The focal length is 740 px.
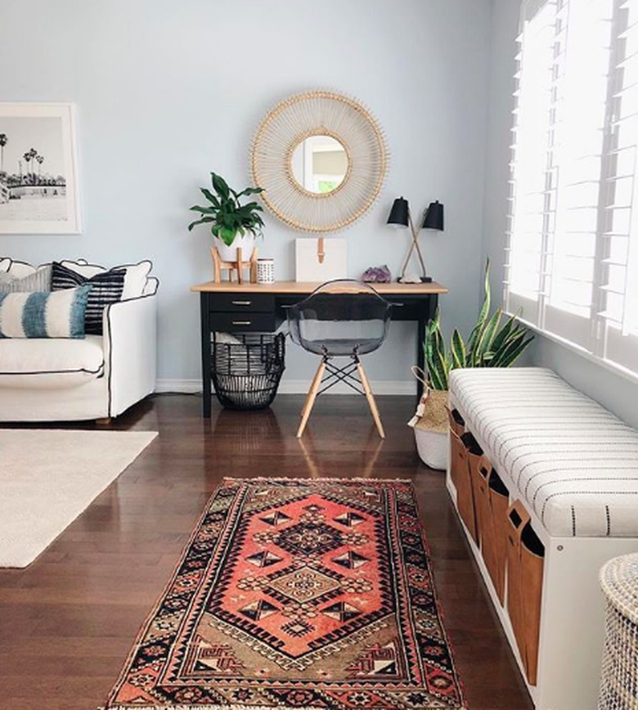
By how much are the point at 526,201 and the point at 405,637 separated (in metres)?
2.21

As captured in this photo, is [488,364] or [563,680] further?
[488,364]

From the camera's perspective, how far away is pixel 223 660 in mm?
1890

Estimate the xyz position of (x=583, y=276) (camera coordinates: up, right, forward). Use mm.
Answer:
(279, 944, 2645)

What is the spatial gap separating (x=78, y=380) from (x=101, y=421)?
0.32 meters

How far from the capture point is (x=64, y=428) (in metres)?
4.06

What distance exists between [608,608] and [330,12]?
4.09 m

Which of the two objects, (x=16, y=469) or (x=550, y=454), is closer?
(x=550, y=454)

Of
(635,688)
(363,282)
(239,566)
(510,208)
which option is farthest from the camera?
(363,282)

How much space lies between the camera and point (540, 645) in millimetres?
1627

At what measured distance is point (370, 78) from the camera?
4.60 metres

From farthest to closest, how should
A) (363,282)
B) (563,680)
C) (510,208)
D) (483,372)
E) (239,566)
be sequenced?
(363,282)
(510,208)
(483,372)
(239,566)
(563,680)

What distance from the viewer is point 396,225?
4.72 m

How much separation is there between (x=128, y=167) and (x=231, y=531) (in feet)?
9.45

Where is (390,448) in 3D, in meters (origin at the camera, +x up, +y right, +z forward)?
(-0.47, 0.36, 3.74)

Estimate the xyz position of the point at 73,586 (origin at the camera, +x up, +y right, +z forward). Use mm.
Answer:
(-715, -758, 2285)

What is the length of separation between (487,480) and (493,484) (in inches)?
1.1

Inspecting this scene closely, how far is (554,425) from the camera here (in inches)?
84.4

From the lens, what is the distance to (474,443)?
8.32ft

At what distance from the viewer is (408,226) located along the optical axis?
4.71 meters

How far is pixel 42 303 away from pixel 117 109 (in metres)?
1.41

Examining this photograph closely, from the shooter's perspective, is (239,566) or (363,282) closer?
(239,566)

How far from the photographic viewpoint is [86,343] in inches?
159
